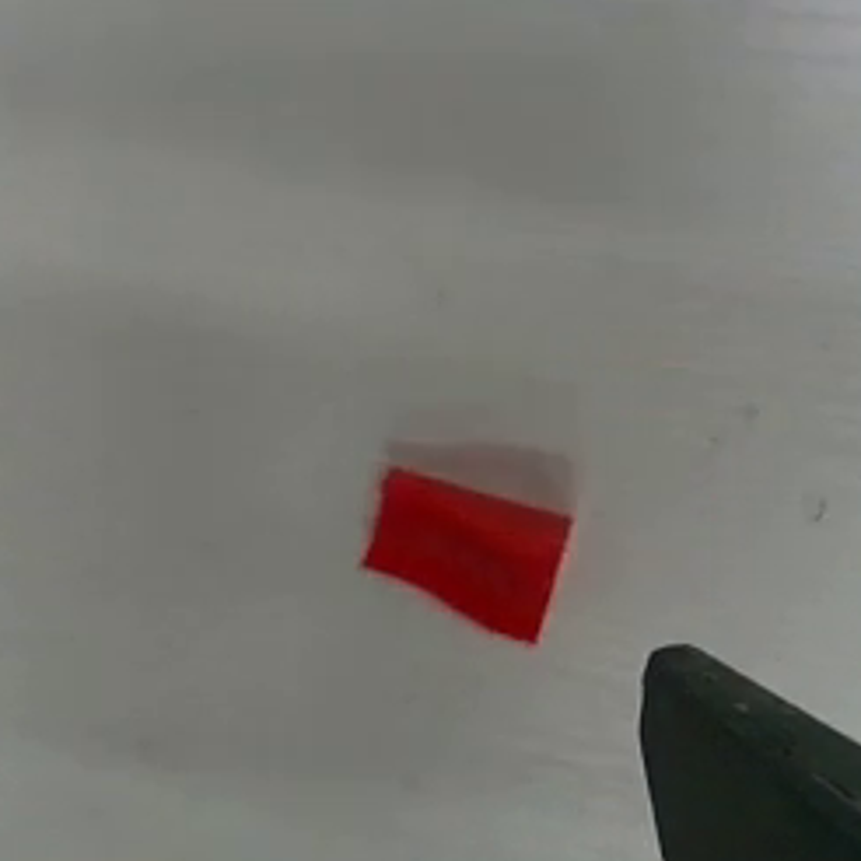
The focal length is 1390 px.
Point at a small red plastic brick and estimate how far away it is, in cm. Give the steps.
Location: (456, 544)
Edge pixels: (375, 530), (553, 581)
Size in the image = √((553 - 375)² + (581 - 530)²) = 185 px
Real size ≈ 3.1 cm
Distance = focal length · real size / size in the image = 1390 · 3.1 / 185 = 23.3 cm
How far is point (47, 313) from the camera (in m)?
0.241
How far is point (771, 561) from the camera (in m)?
0.221
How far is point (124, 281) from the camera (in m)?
0.235
